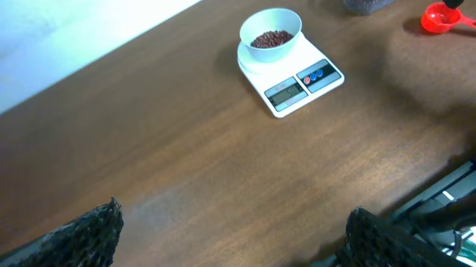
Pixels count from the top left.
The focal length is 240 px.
Find: distance between gripper tips and the scale seen at (290,81).
(A) 74.6 cm (B) 41.4 cm

(B) 41.4 cm

